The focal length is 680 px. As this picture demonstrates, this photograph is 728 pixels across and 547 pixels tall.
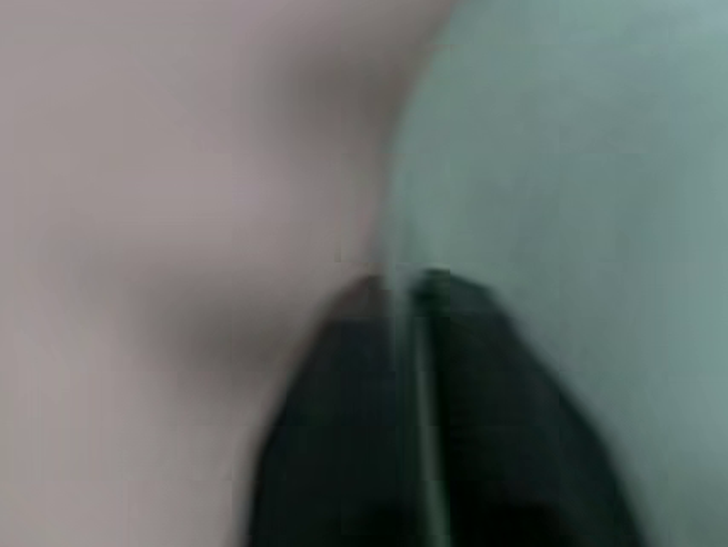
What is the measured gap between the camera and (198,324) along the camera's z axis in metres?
0.123

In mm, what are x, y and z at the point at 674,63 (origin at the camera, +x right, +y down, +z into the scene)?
(60, -41, 128)

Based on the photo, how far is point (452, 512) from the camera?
2.66 inches

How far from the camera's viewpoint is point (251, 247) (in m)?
0.128

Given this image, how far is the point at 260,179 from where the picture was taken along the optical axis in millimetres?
133

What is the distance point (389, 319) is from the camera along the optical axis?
83 millimetres

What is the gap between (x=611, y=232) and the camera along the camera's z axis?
0.117 meters

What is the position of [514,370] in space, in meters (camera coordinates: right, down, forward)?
(0.016, 0.010, 0.074)

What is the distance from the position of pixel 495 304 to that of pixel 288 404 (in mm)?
31

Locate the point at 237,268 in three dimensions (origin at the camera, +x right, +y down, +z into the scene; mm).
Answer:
(-24, -1, 126)

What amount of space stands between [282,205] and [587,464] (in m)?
0.080

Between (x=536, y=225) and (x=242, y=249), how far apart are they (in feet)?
0.177

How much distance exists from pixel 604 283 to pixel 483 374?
0.161 ft

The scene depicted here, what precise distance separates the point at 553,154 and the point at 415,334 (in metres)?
0.054

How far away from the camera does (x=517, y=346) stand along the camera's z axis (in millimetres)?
78

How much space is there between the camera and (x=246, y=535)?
63mm

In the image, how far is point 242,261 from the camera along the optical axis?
127 mm
